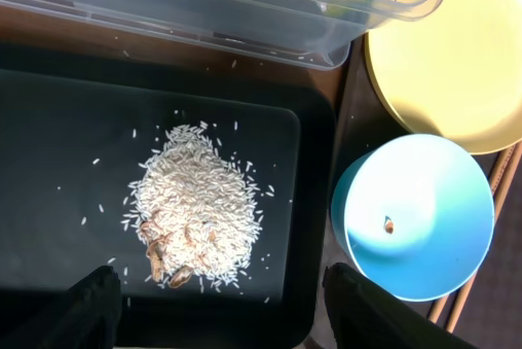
Along the tool axis, the rice at pixel (194, 195) sits beyond the tool tip by 14.2 centimetres.
Lining my fingers up with the rice at pixel (194, 195) takes a sideways move of 1.8 centimetres left.
Relative to the jaws and in their own frame, the black tub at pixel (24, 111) is 14.2 centimetres left, 0.0 centimetres up and 16.2 centimetres forward.
The camera sees the light blue bowl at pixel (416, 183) at a depth of 27.8 centimetres.
Relative to my fingers, the light blue bowl is on my right.
